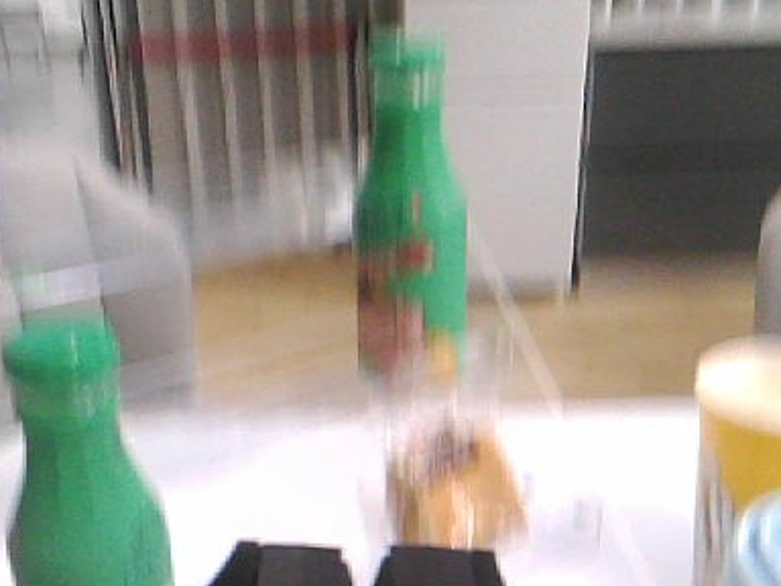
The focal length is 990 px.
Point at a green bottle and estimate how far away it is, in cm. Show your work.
Location: (90, 538)
Edge pixels: (12, 529), (156, 500)
Size in pixels = √((156 - 12)² + (529 - 500)²) = 147 px
Actual size ≈ 5.7 cm
Depth = focal length · actual size / size in pixels = 990 · 5.7 / 147 = 38.4 cm
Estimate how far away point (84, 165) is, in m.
1.547
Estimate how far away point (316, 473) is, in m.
0.879
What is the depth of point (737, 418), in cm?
58.7
